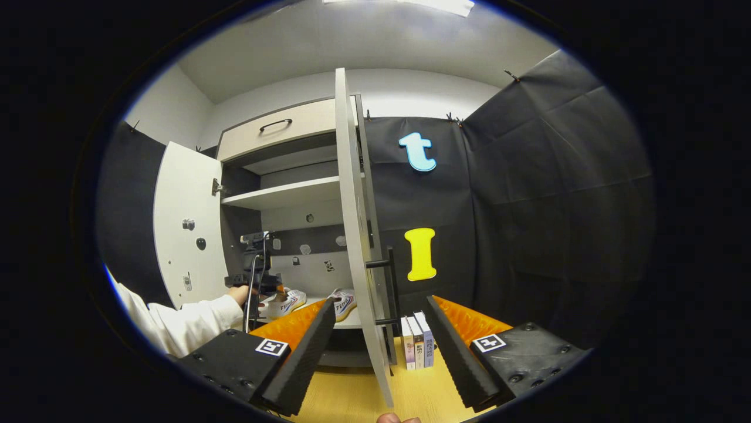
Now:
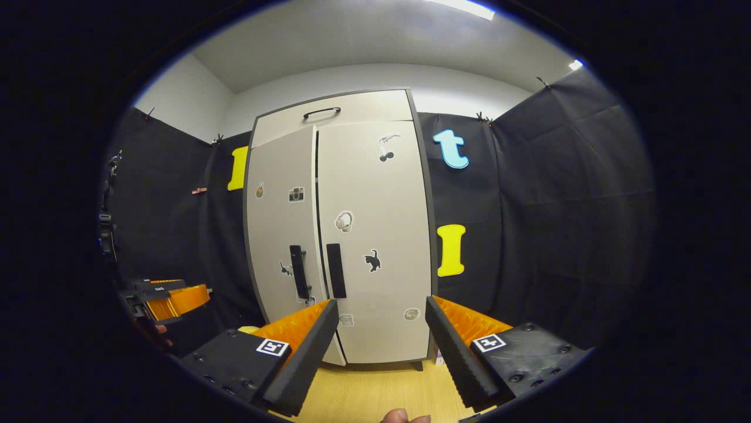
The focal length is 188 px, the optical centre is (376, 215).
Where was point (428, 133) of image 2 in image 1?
[394, 137]
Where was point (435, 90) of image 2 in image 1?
[406, 94]
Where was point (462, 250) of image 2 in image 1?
[432, 254]
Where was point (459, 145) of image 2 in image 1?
[426, 148]
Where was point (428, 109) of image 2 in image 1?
[395, 113]
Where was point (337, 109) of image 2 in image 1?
[288, 121]
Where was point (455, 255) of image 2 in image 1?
[425, 259]
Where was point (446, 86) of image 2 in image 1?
[417, 89]
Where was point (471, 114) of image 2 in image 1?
[440, 116]
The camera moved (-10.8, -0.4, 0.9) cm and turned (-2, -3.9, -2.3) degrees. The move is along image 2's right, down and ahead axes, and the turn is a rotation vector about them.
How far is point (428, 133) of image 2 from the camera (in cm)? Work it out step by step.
Same point in image 1: (394, 137)
Lens distortion: too large to triangulate
Depth by eye ≈ 99.4 cm
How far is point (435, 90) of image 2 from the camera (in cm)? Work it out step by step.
Same point in image 1: (406, 94)
Lens distortion: too large to triangulate
Depth by eye ≈ 105.5 cm
